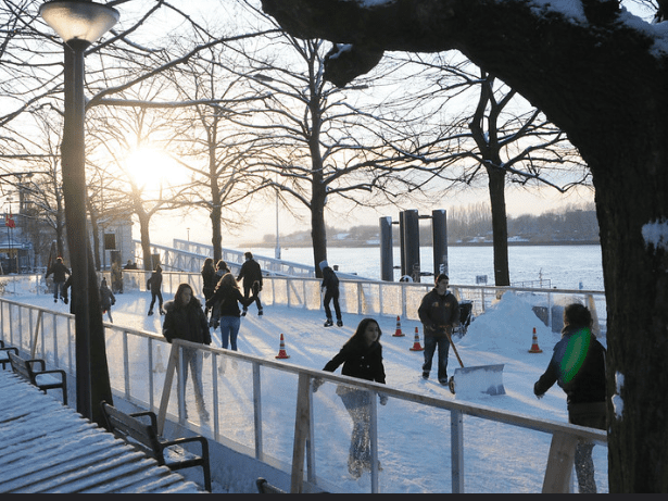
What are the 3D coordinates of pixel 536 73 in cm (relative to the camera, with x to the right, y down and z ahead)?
(75, -65, 267)

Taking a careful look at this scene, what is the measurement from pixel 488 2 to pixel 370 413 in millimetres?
2546

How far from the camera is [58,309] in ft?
75.9

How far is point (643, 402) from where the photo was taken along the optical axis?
2604mm

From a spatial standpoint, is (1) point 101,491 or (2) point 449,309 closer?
(1) point 101,491

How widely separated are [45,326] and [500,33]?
10.2 meters

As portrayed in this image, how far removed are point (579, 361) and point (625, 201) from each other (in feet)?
8.76

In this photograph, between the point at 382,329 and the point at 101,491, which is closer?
the point at 101,491

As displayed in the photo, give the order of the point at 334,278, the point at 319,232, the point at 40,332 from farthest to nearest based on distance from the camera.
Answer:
the point at 319,232 → the point at 334,278 → the point at 40,332

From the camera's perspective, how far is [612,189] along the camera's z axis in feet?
8.79

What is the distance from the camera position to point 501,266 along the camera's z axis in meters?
18.8

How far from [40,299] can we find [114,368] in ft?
72.7

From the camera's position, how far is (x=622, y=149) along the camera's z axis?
102 inches

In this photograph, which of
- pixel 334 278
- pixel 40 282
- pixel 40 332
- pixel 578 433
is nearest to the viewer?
pixel 578 433

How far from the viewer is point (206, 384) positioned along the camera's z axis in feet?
21.0

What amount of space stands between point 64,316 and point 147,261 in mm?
23381

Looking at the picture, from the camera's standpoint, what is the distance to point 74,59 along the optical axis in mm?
6527

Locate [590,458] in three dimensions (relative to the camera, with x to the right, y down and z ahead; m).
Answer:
(1.10, 0.89, 3.11)

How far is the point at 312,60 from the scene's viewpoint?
2130cm

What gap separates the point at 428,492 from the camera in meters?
3.78

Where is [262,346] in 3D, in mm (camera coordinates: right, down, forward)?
(-1338, 1783, 13484)

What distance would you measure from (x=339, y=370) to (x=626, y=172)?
7593 mm

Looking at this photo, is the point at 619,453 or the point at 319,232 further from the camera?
the point at 319,232
